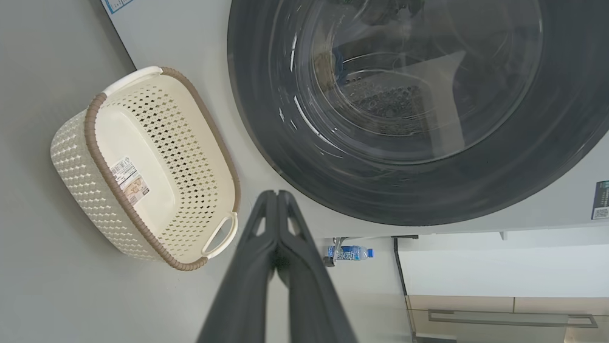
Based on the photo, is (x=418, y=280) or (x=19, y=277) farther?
(x=418, y=280)

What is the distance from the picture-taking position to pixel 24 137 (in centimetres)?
35.9

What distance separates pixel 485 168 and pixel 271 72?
319mm

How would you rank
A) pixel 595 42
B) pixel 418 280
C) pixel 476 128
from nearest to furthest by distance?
pixel 595 42 → pixel 476 128 → pixel 418 280

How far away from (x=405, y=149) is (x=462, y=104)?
0.331 ft

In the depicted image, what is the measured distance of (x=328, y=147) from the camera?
1.595 ft

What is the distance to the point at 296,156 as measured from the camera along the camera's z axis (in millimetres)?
470

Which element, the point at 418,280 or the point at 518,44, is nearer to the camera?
the point at 518,44

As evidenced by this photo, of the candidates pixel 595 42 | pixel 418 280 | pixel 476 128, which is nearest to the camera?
pixel 595 42

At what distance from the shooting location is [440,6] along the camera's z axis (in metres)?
0.37

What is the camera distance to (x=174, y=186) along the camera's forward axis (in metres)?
0.57

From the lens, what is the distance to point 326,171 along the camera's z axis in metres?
0.48

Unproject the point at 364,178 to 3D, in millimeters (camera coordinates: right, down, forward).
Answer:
(94, 11, 478)

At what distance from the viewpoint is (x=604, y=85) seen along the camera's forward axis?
0.33 meters

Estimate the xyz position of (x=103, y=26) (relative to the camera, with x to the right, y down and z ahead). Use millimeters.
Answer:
(-369, -266, 489)

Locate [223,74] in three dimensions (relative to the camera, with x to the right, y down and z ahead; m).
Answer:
(-0.130, -0.156, 0.458)

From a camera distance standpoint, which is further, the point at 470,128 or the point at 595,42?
the point at 470,128

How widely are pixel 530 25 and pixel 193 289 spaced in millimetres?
701

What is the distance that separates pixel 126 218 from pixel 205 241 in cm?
17.7

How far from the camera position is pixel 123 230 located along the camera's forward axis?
357mm

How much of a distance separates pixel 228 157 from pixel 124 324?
1.068 ft

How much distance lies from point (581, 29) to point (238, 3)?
0.39m

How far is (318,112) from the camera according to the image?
1.567 ft
